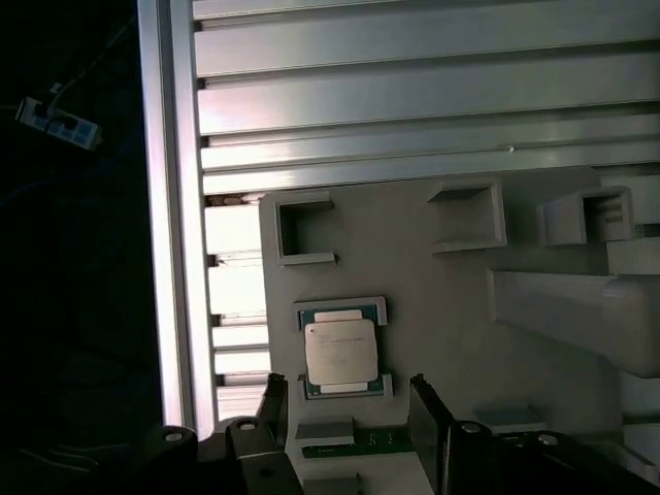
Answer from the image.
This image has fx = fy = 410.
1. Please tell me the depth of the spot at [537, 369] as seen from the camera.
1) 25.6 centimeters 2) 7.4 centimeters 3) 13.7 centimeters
1) 25.6 centimeters
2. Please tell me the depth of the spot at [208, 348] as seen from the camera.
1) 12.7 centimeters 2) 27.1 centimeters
2) 27.1 centimeters
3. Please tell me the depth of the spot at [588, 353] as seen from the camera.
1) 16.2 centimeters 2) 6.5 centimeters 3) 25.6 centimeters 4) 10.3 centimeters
3) 25.6 centimeters
